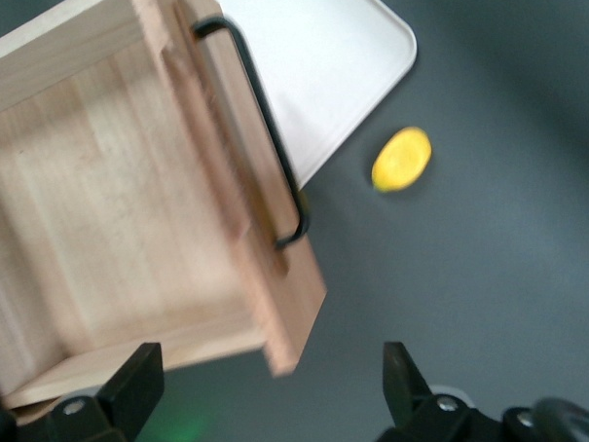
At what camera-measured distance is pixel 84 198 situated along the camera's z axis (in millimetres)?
357

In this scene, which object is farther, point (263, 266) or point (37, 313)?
point (37, 313)

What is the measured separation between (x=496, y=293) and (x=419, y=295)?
0.098m

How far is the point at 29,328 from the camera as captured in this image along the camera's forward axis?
37.7 centimetres

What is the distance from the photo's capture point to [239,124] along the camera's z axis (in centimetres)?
26.6

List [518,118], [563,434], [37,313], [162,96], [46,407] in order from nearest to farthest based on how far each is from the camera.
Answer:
[563,434] → [162,96] → [46,407] → [37,313] → [518,118]

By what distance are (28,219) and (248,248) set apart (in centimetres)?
28.5

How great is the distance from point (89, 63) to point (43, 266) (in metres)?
0.213

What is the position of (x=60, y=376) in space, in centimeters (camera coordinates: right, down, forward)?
(-22.5, 15.0, 35.8)

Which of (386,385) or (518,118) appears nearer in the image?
(386,385)

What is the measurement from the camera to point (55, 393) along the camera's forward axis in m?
0.339

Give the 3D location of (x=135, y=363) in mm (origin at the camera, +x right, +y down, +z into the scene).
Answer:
(-52, 47, 122)

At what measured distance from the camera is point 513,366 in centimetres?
50.1

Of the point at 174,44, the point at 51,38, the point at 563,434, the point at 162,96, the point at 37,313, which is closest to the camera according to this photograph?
the point at 563,434

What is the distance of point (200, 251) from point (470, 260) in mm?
350

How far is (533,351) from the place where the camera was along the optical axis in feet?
1.611

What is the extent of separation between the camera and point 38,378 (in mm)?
371

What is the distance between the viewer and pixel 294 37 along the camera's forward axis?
1.601 ft

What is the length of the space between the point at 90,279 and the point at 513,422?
388 millimetres

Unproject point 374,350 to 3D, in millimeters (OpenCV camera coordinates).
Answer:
(116, 190, 547)

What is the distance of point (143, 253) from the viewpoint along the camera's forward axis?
1.167ft

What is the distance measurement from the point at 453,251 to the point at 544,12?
294mm

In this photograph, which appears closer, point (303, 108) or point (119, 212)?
point (119, 212)
